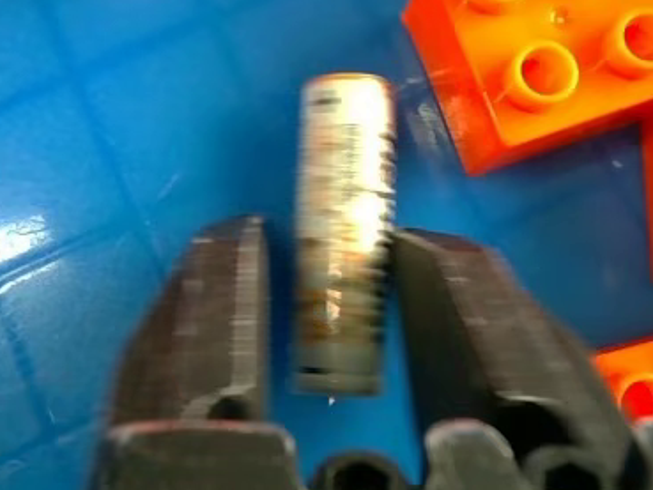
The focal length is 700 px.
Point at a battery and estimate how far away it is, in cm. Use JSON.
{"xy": [344, 232], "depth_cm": 10.2}
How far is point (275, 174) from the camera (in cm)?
11.7
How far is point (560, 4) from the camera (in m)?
0.10
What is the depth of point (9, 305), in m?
0.11
